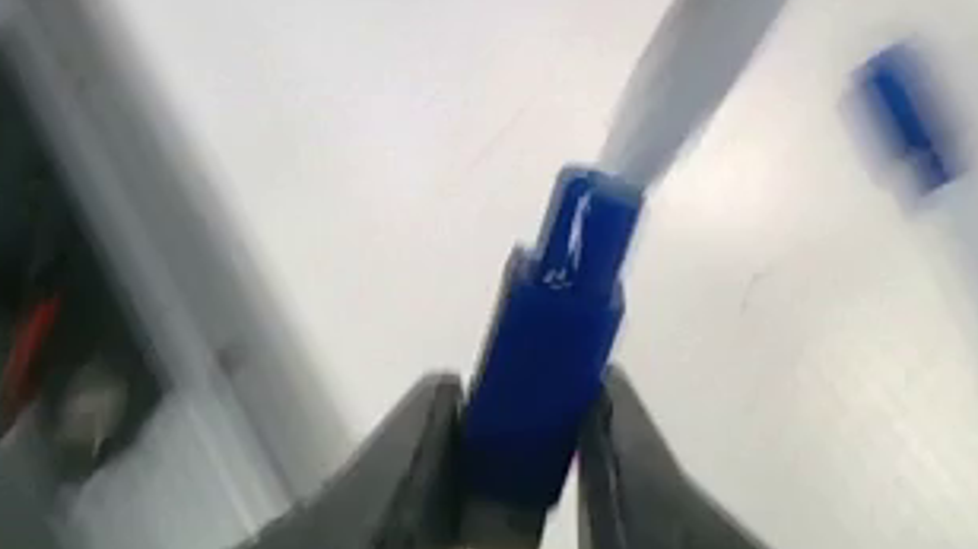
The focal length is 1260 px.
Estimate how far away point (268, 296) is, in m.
0.41
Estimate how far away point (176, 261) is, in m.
0.43
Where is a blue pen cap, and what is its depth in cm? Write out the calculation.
Location: (912, 125)
Edges: (882, 54), (939, 188)
Size in pixels = sqrt((939 - 882)^2 + (188 - 54)^2) = 146 px
Real size: about 3.3 cm
Depth = focal length * real size / size in pixels = 1260 * 3.3 / 146 = 28.5 cm
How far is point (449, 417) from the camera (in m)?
0.12
